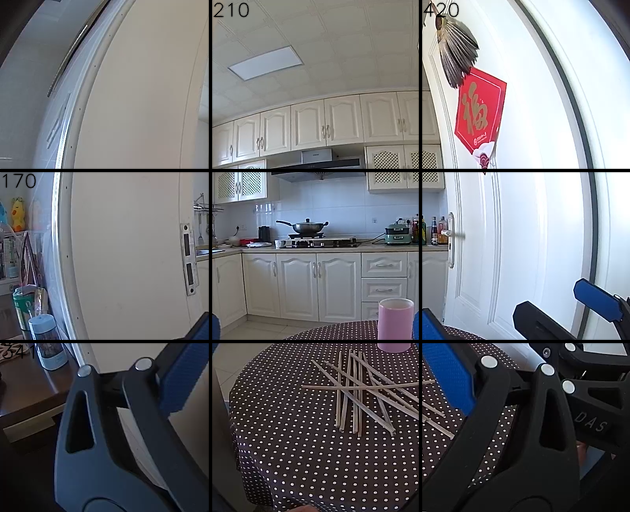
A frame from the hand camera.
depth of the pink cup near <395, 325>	0.47 m
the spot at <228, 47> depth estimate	1.24 m
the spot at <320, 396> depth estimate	0.35 m
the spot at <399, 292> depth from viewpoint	1.95 m
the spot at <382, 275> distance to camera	1.98 m
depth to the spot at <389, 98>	1.95 m
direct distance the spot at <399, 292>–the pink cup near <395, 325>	1.59 m
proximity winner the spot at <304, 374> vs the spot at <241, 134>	the spot at <304, 374>
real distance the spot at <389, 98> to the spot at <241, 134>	1.61 m
